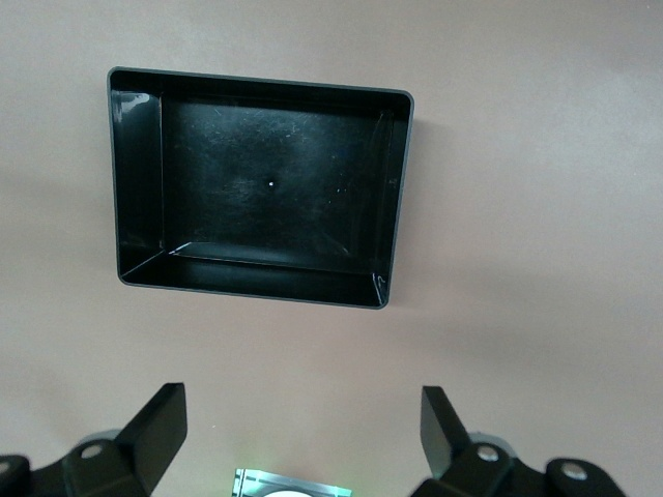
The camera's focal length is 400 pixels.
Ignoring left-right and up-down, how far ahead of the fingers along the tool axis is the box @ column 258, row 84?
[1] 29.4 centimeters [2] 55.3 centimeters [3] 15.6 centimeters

[1] 29.4 centimeters

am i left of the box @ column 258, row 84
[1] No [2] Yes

[1] No

